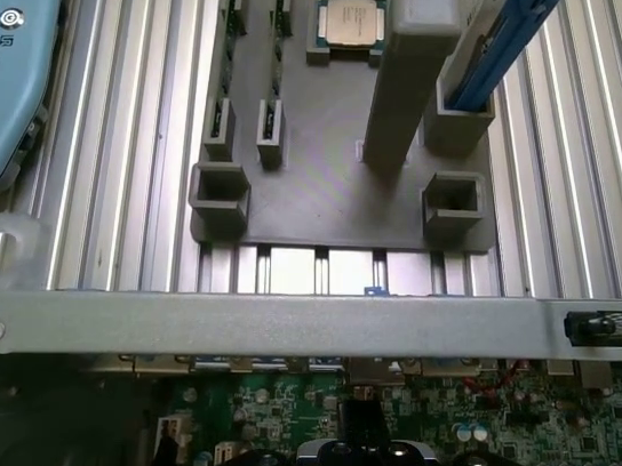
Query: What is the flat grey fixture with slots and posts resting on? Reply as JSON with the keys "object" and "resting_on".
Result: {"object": "grey fixture", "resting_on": "ridged metal surface"}
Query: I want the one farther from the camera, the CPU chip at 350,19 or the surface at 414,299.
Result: CPU chip at 350,19
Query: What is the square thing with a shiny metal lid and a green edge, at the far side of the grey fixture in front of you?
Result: It is a computer processor (CPU) chip.
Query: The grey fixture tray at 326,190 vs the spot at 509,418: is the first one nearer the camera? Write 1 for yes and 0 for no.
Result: 0
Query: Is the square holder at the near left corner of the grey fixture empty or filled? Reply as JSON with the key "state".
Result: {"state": "empty"}
